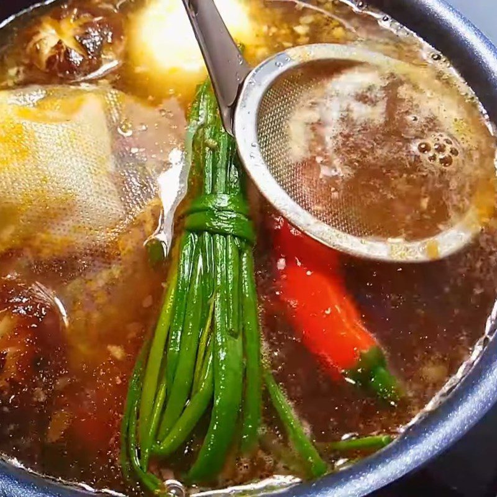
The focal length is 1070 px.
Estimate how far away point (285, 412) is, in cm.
39.2
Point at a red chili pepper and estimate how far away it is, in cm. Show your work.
Position in the image: (328, 312)
Edges: (274, 218), (390, 400)
Size in pixels = √((390 − 274)² + (400 − 218)²) = 216 px
Actual size ≈ 8.2 cm
Distance = focal length × actual size / size in pixels = 1070 × 8.2 / 216 = 40.6 cm
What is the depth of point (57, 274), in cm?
42.3
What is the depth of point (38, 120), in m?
0.44
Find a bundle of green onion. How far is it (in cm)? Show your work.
Position in the image: (209, 331)
Edges: (199, 480), (209, 86)
Size in pixels = √((209 − 199)² + (480 − 86)²) = 394 px
Actual size ≈ 14.6 cm
Distance = focal length × actual size / size in pixels = 1070 × 14.6 / 394 = 39.6 cm
